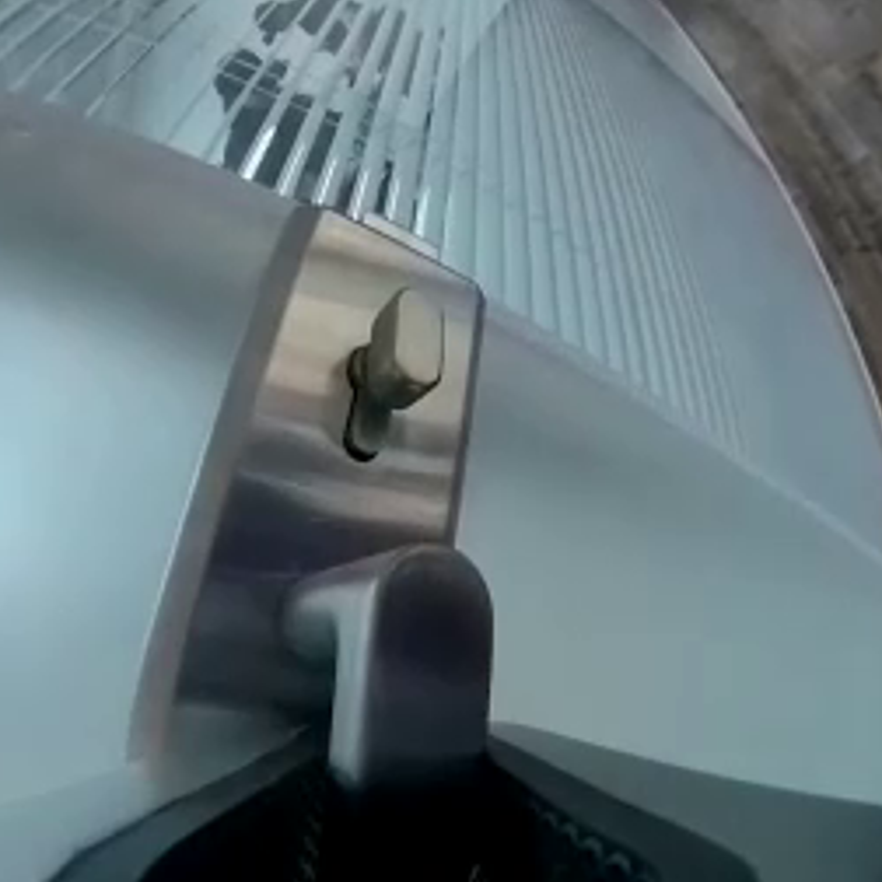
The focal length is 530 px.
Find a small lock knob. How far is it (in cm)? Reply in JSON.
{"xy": [393, 369], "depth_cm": 12.3}
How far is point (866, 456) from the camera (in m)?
0.642
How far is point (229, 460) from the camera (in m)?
0.121
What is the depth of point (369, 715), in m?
0.086
